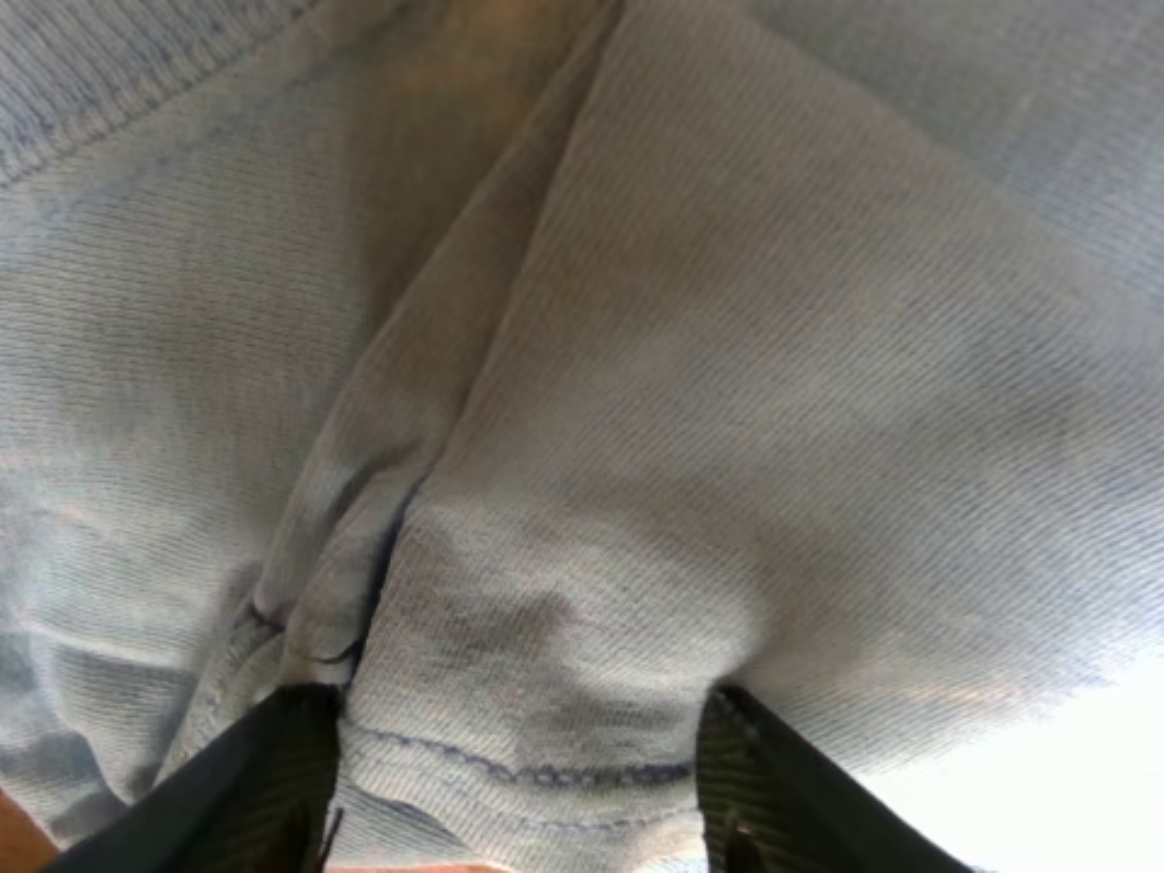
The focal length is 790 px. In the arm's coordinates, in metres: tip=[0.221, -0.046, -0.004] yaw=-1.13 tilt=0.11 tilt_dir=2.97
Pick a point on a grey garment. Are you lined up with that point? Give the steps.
Grey garment: pixel (605, 306)
Where the gripper would land: (516, 716)
Gap right in the image ≈ 0.007 m
Gap up in the image ≈ 0.052 m
Image right, in the arm's axes = (cos(yaw), sin(yaw)) = (cos(-1.13), sin(-1.13)) = (0.427, -0.904)
Image up, in the arm's axes = (-sin(yaw), cos(yaw)) = (0.904, 0.427)
Move = gap right × image right + gap up × image up = 0.007 × (0.427, -0.904) + 0.052 × (0.904, 0.427) = (0.050, 0.016) m
Target = tip + move = (0.221, -0.046) + (0.050, 0.016) = (0.271, -0.030) m
Length of the move = √(0.050² + 0.016²) = 0.052 m
Lined up (within 0.02 m)? 0.052 ≥ 0.02, so no
